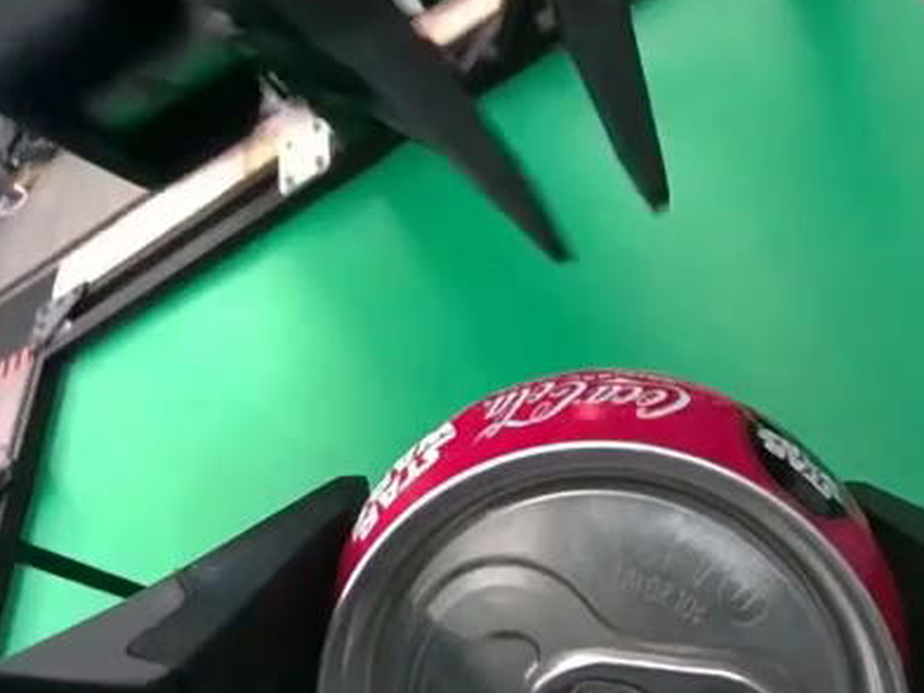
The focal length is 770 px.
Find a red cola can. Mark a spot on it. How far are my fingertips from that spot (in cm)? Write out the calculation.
Where the fingertips would meet: at (600, 512), depth ≈ 11.0 cm
Red cola can: at (614, 628), depth ≈ 7.6 cm
Ahead = object depth - fingertip depth = 7.6 - 11.0 = -3.4 cm
Right of the fingertips ≈ -0.2 cm
Down from the fingertips ≈ 0.6 cm
Total distance = sqrt(ahead^2 + right^2 + down^2) = sqrt((-3.4)^2 + (-0.2)^2 + 0.6^2) = 3.5 cm
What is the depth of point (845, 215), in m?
0.38
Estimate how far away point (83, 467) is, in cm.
58.5
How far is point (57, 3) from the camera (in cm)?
13.9
